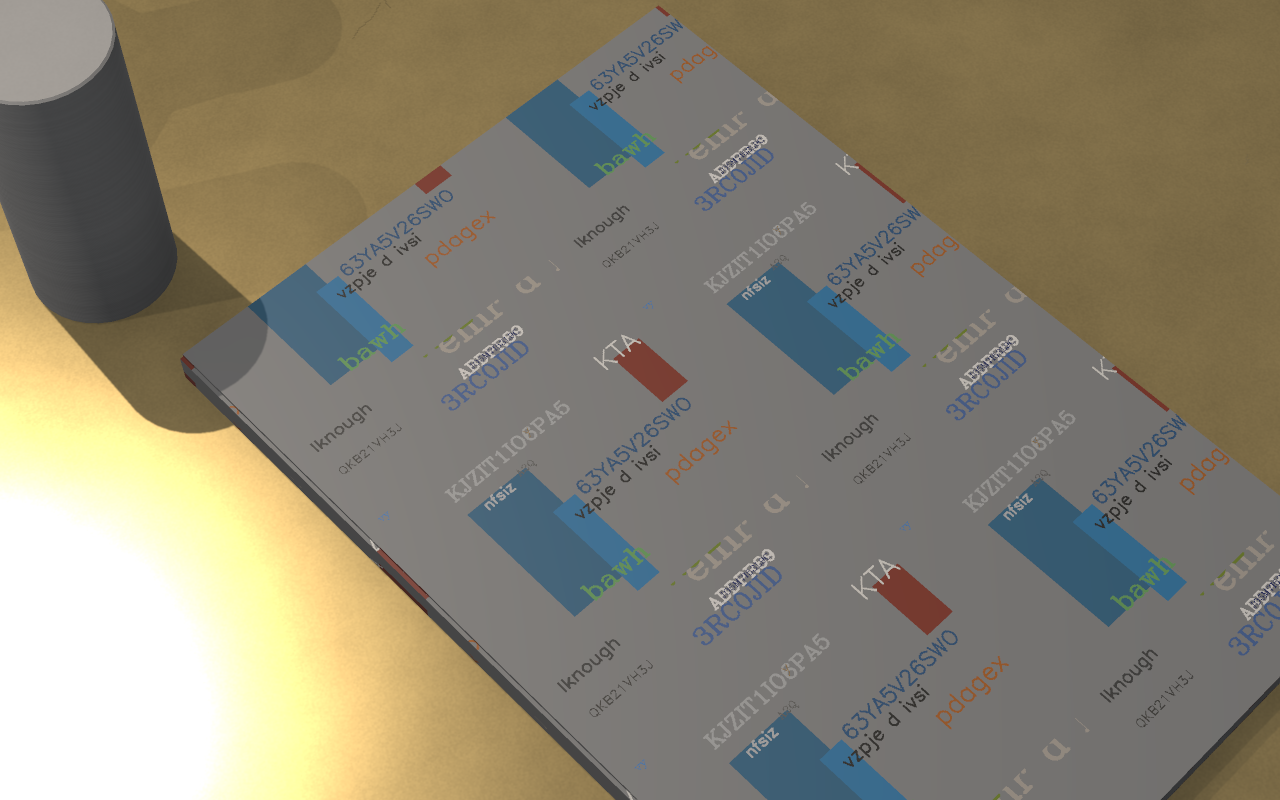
Query: What's the distance from my viewpoint to pixel (1253, 550)? No need to be exact. Don't use digits.
Result: Fifty-four centimetres
Query: Give the depth of pixel (1146, 94) relative to the camera. No need to be exact. Don't use digits.
Result: Sixty-two centimetres
Query: How far away does pixel (1010, 294) sit from the point where this was shot? No need to be exact. Don't use digits.
Result: Fifty-seven centimetres
Query: Could you tell me how far apart pixel (1253, 550) and pixel (1122, 468) really are? No need to be exact. Don't use digits.
Result: Four centimetres
Query: Report the depth value at pixel (3, 424). No need to be exact. Don't use digits.
Result: Fifty-six centimetres
Query: i need the depth for pixel (611, 623)
No need to be exact. Don't use digits.
Result: Fifty-three centimetres
Query: Tell me how far into the scene pixel (1050, 556) sits, measured from the camera. No need to be exact. Don't use digits.
Result: Fifty-four centimetres
Query: depth from camera for pixel (1122, 468)
No need to be exact. Don't use digits.
Result: Fifty-five centimetres
